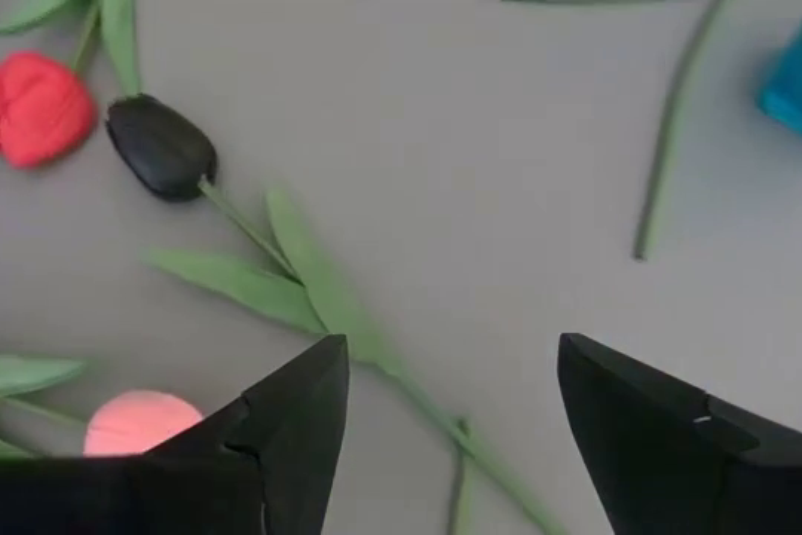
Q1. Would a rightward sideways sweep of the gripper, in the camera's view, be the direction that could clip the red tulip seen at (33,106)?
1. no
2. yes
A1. 1

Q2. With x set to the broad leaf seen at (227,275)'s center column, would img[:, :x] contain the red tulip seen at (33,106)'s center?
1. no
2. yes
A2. 2

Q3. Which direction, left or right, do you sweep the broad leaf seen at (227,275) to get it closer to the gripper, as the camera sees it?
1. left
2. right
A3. 2

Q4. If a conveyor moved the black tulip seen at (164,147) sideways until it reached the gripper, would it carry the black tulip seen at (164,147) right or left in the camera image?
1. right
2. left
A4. 1

